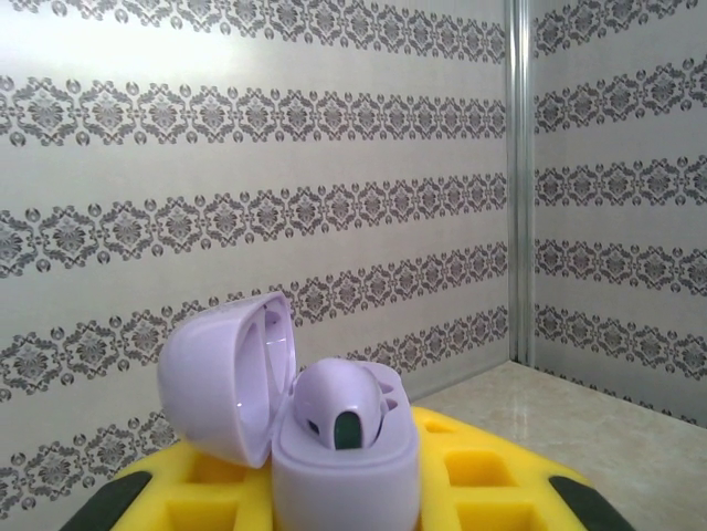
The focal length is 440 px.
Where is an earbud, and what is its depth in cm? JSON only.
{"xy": [339, 404], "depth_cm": 6.1}
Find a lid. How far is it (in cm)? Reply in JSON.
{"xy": [227, 370], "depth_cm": 5.9}
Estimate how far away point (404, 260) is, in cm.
74.5
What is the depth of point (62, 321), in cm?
49.2
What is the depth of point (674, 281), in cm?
66.0
